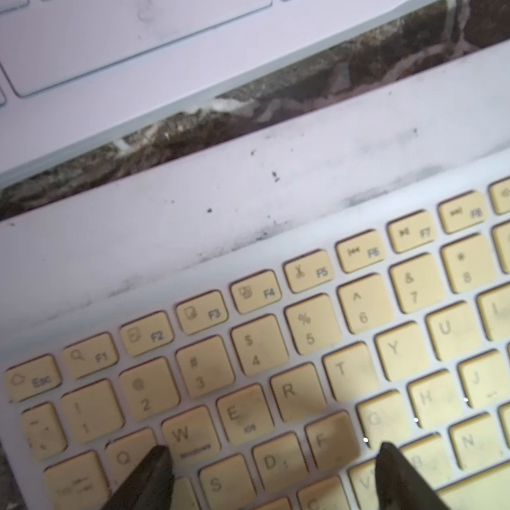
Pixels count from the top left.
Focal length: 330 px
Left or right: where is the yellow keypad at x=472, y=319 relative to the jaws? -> right
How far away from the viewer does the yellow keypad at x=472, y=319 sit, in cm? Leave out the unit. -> 10.0
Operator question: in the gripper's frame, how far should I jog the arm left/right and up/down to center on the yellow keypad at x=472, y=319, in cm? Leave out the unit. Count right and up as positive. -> 6.0, 3.1
